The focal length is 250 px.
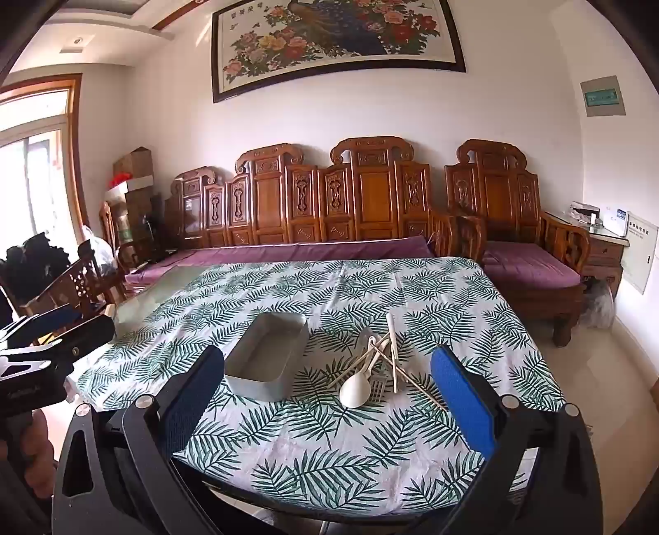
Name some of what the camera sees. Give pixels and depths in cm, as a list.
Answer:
- grey rectangular tin box (268, 360): 49.9 cm
- leaf-patterned tablecloth (313, 453): 30.4 cm
- white spoon (356, 389): 38.4 cm
- fork (378, 387): 40.9 cm

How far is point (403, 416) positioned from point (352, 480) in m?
0.13

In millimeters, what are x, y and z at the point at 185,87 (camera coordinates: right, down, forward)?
(-1218, -1622, 1445)

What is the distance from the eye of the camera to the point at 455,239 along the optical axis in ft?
3.01

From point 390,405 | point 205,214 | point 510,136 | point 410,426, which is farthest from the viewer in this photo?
point 205,214

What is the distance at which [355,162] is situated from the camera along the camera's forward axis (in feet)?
4.81

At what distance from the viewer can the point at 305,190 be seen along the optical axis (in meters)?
1.58

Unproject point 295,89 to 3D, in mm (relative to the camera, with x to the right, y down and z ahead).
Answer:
(-218, -1277, 1368)

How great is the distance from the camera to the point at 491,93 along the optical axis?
3.530 feet

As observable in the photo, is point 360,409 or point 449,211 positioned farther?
point 449,211

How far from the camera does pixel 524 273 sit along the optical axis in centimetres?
88.3

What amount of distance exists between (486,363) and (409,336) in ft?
0.60

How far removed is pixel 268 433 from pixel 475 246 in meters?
1.01

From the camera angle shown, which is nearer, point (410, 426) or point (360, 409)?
point (410, 426)

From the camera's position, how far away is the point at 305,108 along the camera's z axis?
1420 mm

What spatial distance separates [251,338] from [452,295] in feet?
1.77

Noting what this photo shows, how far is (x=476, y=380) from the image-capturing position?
82 millimetres

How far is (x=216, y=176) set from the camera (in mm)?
1706
